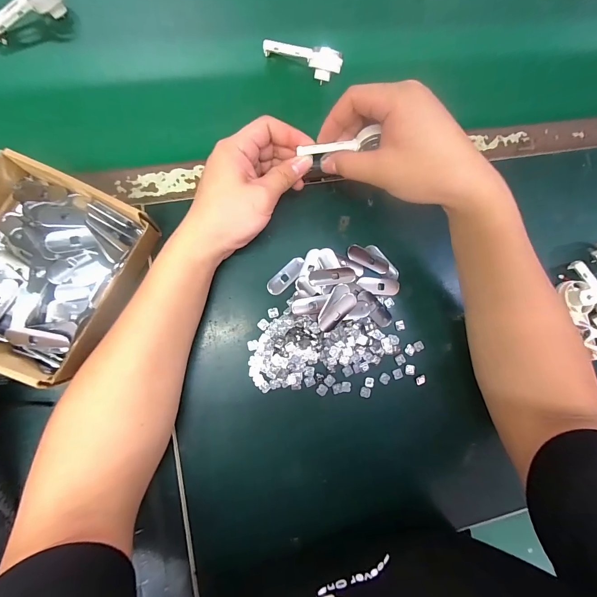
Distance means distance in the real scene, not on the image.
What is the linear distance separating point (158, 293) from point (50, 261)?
11.9cm

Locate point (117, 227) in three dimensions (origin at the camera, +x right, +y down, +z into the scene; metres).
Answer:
(-0.171, -0.068, 0.303)

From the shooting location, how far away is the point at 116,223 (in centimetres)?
30.3

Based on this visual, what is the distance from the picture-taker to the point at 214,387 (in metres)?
0.337

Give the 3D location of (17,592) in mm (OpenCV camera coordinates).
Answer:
(-159, 166, 196)

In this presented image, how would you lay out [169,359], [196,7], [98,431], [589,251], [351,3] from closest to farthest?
1. [98,431]
2. [169,359]
3. [589,251]
4. [351,3]
5. [196,7]

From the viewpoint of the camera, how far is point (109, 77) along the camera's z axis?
640 millimetres

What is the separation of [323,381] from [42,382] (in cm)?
25.0

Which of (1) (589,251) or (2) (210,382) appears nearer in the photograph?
(2) (210,382)

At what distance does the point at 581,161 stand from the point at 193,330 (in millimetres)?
516

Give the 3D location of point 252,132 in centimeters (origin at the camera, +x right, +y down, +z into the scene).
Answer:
(-4.1, -15.0, 28.3)

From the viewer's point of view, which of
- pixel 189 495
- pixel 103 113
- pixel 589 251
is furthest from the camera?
pixel 103 113

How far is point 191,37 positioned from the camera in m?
0.627

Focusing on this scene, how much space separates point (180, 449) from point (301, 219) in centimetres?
26.9

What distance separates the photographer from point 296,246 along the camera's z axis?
1.158 ft

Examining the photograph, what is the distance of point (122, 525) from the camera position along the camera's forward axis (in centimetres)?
26.1

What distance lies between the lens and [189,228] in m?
0.277

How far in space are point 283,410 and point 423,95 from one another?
309mm

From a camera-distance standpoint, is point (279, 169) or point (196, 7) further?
point (196, 7)

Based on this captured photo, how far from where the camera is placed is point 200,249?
0.276 meters

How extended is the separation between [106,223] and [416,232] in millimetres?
328

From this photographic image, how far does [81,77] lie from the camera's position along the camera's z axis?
1.986 ft

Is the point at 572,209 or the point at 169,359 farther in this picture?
the point at 572,209
